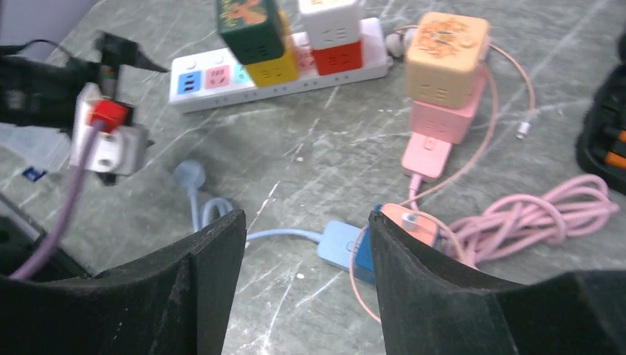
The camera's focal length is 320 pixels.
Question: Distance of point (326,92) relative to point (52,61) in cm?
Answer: 50.4 centimetres

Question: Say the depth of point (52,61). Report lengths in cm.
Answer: 55.9 centimetres

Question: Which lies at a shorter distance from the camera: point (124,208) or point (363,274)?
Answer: point (363,274)

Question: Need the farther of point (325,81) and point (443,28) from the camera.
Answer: point (325,81)

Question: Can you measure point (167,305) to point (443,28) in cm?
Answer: 28.4 centimetres

